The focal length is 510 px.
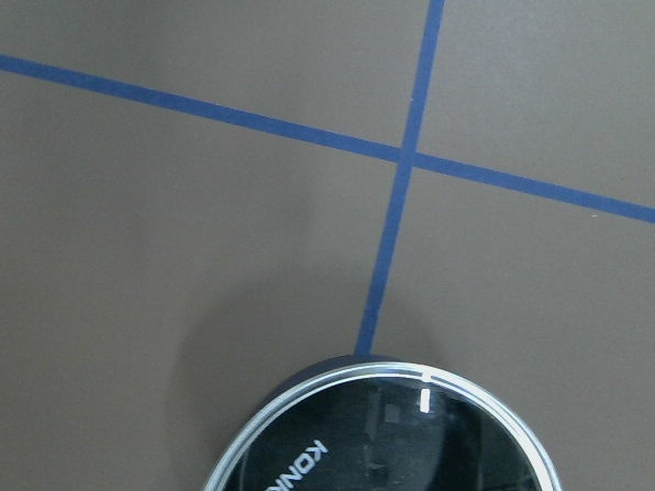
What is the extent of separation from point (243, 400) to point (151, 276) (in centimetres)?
9.7

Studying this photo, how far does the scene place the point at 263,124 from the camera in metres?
0.333

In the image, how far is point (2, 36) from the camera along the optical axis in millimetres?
324

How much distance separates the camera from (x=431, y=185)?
13.31 inches

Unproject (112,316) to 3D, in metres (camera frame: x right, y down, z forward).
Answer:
(-0.134, 0.045, 0.317)

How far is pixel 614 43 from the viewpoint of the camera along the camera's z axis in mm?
354

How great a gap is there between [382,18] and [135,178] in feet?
0.638

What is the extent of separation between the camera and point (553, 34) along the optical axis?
1.151ft

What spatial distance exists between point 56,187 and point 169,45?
0.116 metres

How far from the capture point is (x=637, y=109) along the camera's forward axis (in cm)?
35.1

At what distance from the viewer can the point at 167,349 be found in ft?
1.045

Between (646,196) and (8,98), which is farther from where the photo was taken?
(646,196)

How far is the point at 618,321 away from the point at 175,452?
0.300m

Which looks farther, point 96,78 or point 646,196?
point 646,196

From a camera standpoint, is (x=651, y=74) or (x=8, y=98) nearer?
(x=8, y=98)

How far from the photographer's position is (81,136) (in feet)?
1.060

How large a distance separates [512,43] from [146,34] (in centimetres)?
24.4

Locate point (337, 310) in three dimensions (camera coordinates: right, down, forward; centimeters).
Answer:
(0.7, 4.2, 32.8)

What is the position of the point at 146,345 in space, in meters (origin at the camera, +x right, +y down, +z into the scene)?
(-0.113, 0.062, 0.318)

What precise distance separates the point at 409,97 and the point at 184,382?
0.772 feet

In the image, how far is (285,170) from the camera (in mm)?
332
